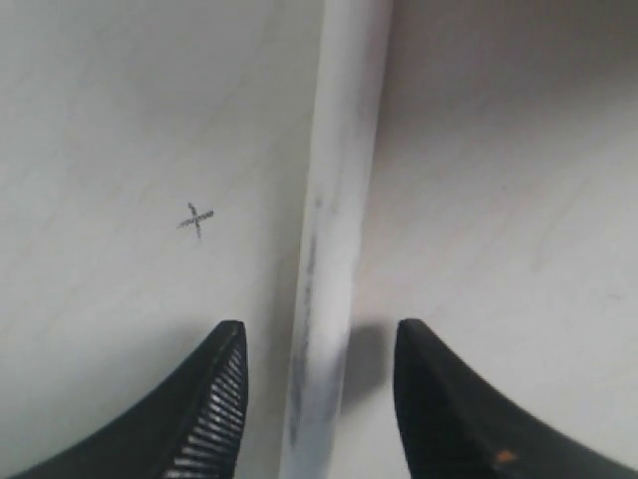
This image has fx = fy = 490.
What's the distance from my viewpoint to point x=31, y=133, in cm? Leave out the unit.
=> 12.1
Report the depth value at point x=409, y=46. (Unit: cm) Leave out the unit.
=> 10.7
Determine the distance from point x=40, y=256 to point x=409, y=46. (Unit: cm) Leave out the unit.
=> 10.6
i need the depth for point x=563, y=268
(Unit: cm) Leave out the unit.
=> 11.7
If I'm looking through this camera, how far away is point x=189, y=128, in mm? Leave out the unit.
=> 117
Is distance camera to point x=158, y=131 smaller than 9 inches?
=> Yes.
